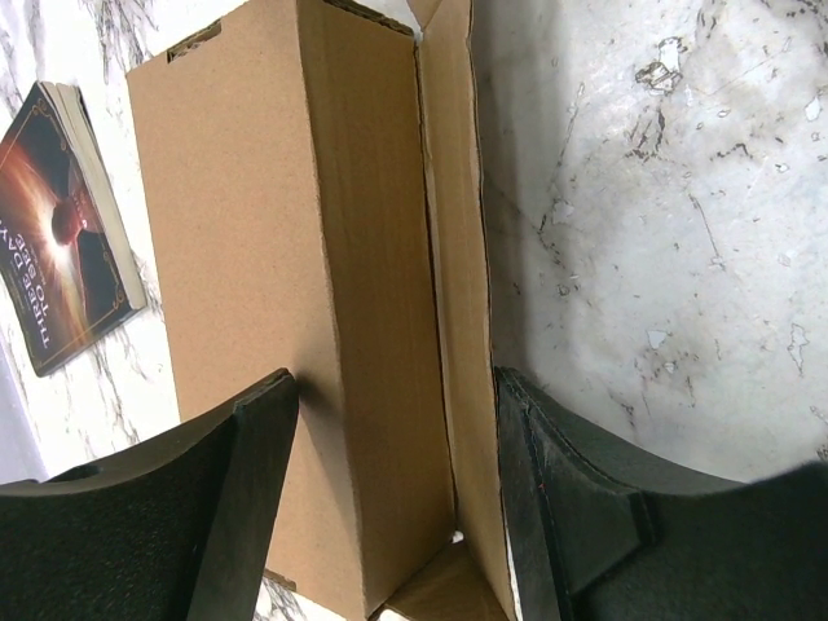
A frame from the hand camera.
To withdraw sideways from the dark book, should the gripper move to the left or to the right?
Right
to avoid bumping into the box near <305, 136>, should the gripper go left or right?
Right
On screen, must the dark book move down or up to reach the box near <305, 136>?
Up
